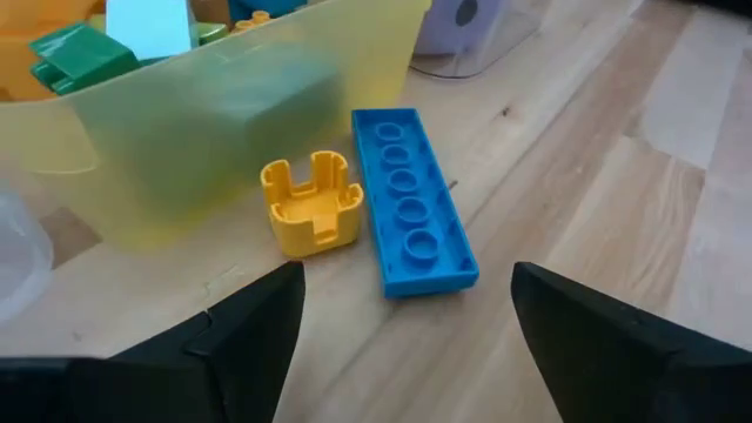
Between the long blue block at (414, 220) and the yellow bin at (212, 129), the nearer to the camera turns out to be the yellow bin.
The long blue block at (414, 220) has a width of 3 centimetres.
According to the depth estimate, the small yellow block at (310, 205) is 15 centimetres from the camera.
